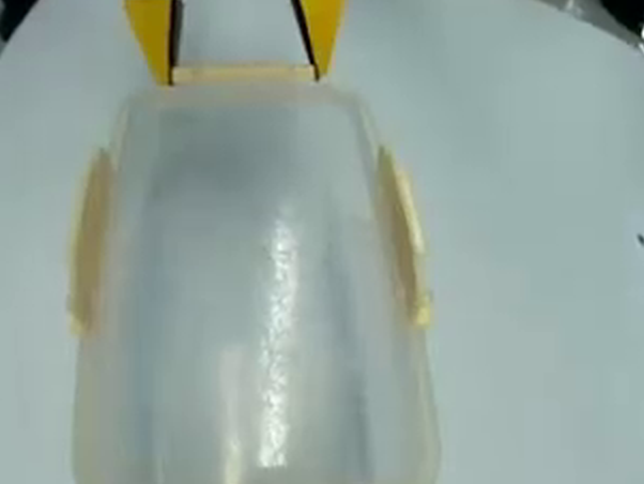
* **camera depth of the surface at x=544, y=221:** 32.6 centimetres
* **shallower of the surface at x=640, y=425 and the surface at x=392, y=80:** The surface at x=640, y=425
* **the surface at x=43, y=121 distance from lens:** 29.0 centimetres
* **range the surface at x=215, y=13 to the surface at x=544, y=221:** 35.1 centimetres
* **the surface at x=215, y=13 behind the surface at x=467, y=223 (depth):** 9.8 centimetres
